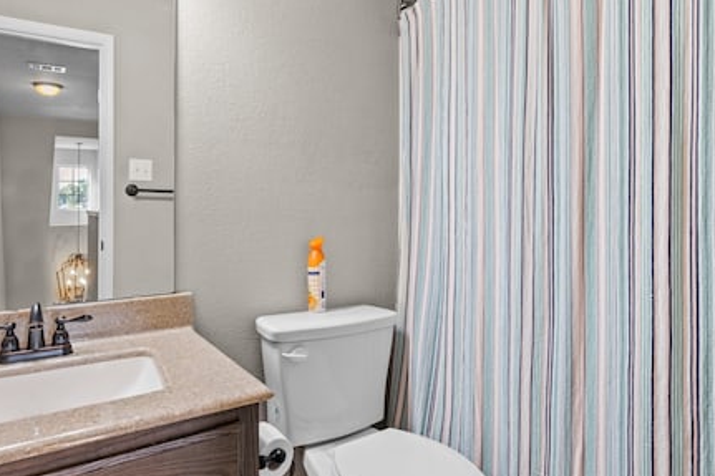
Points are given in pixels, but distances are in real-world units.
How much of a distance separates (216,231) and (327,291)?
47cm

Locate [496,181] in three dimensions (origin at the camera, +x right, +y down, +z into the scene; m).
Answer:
(0.41, -0.17, 1.42)

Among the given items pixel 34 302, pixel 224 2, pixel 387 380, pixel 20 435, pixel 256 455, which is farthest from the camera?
pixel 387 380

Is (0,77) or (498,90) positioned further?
(498,90)

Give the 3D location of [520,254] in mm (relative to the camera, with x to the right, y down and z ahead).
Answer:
(457, 42, 1371)

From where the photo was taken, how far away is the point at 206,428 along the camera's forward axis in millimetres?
881

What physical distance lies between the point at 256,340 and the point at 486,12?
1257 mm

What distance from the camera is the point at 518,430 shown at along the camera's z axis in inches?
54.9

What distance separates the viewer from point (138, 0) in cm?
125

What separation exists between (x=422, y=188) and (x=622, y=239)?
28.9 inches

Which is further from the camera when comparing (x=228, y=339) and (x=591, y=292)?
(x=228, y=339)

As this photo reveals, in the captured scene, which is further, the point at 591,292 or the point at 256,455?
the point at 591,292

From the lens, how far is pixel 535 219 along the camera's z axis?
1326mm

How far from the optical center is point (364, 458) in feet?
4.50

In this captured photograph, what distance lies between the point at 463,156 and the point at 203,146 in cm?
82

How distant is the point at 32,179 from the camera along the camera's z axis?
1168 mm

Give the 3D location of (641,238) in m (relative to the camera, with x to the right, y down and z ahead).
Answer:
(0.63, 0.00, 1.09)

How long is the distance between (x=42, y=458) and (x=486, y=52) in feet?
4.77

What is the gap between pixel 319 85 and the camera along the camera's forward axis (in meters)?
1.62

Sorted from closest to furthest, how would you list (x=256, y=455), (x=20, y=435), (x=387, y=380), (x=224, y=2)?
(x=20, y=435), (x=256, y=455), (x=224, y=2), (x=387, y=380)

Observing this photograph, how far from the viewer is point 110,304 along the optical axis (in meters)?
1.25

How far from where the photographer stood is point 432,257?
1695mm

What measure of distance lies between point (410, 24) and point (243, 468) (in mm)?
1547
